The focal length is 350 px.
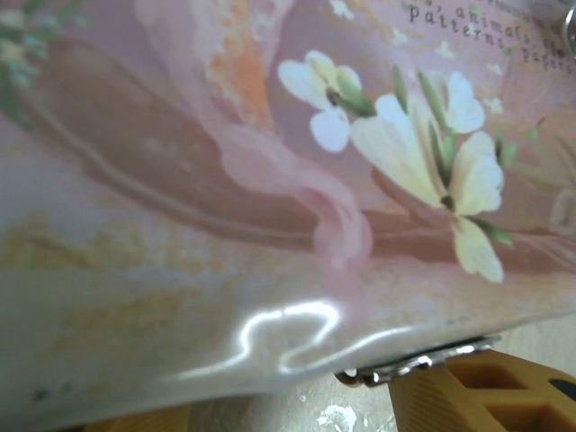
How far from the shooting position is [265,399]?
11.0 centimetres

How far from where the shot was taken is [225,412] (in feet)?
0.341

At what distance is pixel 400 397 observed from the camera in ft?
0.266

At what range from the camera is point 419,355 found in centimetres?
7.1

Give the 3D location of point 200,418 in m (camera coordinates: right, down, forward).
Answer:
(-0.024, 0.059, 0.100)

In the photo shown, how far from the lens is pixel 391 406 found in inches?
5.11

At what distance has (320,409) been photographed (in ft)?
0.385

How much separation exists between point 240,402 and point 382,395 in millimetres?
55

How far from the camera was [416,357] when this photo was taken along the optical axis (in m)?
0.069

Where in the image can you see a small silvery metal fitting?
(409, 367)

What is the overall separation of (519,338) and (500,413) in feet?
0.466

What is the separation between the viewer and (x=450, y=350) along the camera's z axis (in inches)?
2.79

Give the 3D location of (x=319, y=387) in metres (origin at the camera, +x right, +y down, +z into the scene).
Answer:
(0.012, 0.059, 0.119)
